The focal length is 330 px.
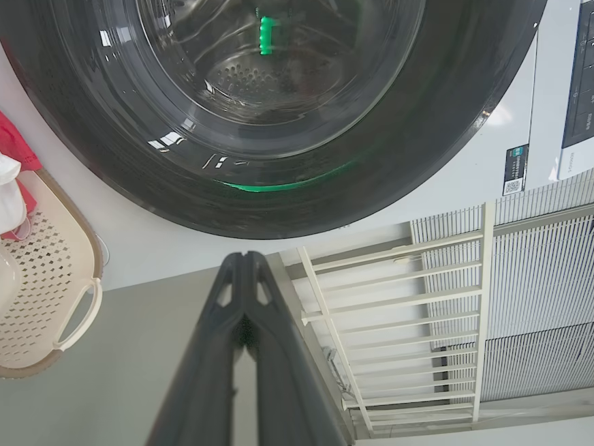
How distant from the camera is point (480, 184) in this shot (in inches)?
20.12

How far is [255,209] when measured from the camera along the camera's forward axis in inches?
16.92

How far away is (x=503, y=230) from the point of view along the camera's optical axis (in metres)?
1.62

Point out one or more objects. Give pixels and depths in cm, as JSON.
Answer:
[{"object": "white slatted rack", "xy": [393, 309], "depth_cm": 195.3}]

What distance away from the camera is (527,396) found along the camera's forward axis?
85.46 inches

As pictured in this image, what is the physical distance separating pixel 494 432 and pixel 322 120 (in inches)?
95.67

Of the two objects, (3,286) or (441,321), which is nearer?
(3,286)

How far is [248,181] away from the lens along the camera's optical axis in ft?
1.45

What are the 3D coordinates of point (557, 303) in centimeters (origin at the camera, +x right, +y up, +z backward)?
(129.7, -40.5, -179.5)

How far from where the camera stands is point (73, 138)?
1.194 feet

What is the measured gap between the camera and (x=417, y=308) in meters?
1.93

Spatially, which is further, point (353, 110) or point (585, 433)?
point (585, 433)

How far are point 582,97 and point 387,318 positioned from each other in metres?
1.68

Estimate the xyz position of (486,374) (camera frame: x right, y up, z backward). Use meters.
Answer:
(1.134, -0.913, -2.112)

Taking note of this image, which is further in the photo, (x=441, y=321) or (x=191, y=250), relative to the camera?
(x=441, y=321)

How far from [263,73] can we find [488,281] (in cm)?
170.6

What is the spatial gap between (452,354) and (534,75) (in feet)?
6.39

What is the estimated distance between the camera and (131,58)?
0.37 metres
